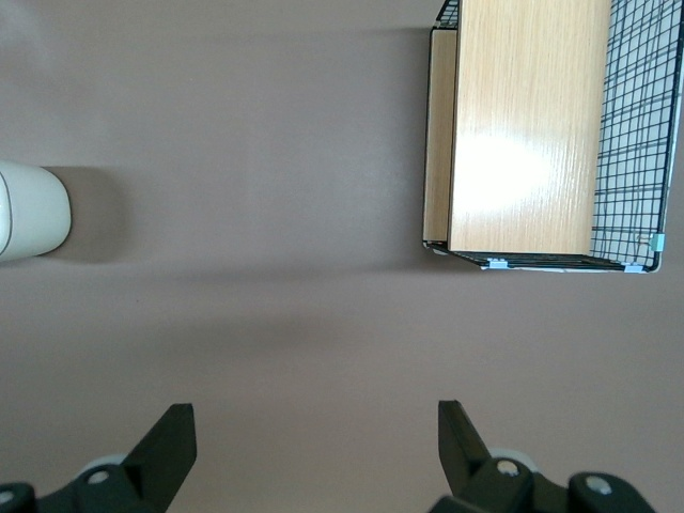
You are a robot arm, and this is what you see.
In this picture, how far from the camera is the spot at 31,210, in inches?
19.8 inches.

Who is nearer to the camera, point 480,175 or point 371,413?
Point 480,175.

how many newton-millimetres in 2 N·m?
2000 N·mm

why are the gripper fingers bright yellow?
They aren't, they're black.

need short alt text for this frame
A black gripper over a plain grayish surface, with a wire basket holding wood-look panels and a rounded white object at the edges.

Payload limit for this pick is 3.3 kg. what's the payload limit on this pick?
The payload limit is 3.3 kg.

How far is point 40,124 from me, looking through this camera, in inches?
22.7 inches.

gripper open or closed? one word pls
Open

